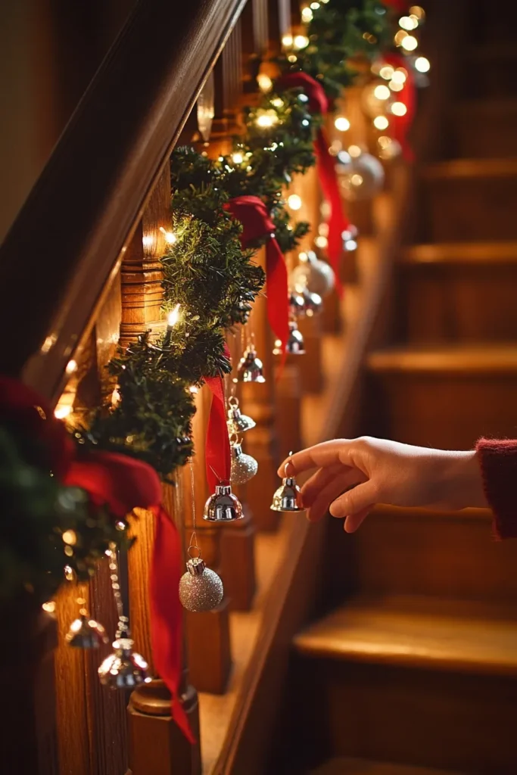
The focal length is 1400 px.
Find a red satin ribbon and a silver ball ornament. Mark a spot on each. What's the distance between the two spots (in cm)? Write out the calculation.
Red satin ribbon: pixel (323, 166), depth ≈ 163.4 cm
Silver ball ornament: pixel (200, 587), depth ≈ 129.7 cm
Gap in the image plane ≈ 46.0 cm
Depth gap = 163.4 − 129.7 = 33.7 cm
Distance = √(gap in the image plane² + depth gap²) = √(46.0² + 33.7²) = 57.0 cm
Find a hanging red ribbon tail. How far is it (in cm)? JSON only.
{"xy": [168, 613], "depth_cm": 114.4}
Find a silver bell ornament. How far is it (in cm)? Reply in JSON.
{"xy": [124, 665], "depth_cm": 112.8}
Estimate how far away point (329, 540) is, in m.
1.75
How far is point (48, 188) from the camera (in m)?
1.13
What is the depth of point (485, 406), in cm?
183.5
